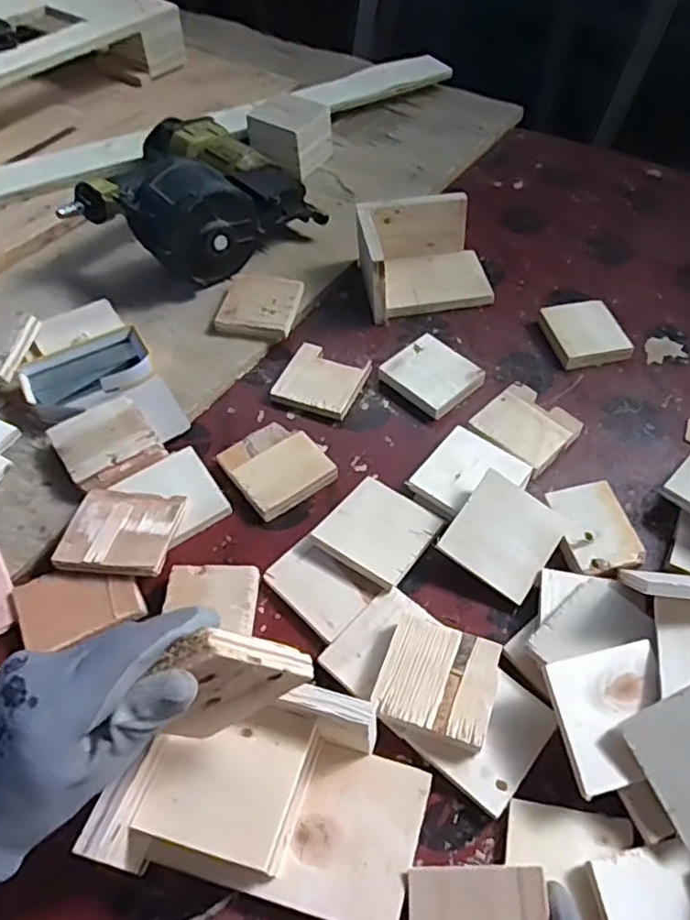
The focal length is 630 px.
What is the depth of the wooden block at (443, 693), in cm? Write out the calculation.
Endpoints: (381, 664), (493, 704)
Actual size ≈ 9.5 cm
Size in pixels = √((493 - 381)² + (704 - 664)²) = 119 px
Distance = focal length · actual size / size in pixels = 630 · 9.5 / 119 = 50.3 cm
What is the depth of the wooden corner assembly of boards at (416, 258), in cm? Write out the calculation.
Endpoints: (361, 273), (476, 253)
Actual size ≈ 14.6 cm
Size in pixels = √((476 - 361)² + (273 - 253)²) = 117 px
Distance = focal length · actual size / size in pixels = 630 · 14.6 / 117 = 78.6 cm
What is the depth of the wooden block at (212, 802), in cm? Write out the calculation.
Endpoints: (271, 707), (225, 864)
Actual size ≈ 11.2 cm
Size in pixels = √((271 - 225)² + (864 - 707)²) = 164 px
Distance = focal length · actual size / size in pixels = 630 · 11.2 / 164 = 43.0 cm
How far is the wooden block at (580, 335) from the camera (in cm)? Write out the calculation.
Endpoints: (539, 310), (632, 354)
Actual size ≈ 12.4 cm
Size in pixels = √((632 - 539)² + (354 - 310)²) = 103 px
Distance = focal length · actual size / size in pixels = 630 · 12.4 / 103 = 75.8 cm
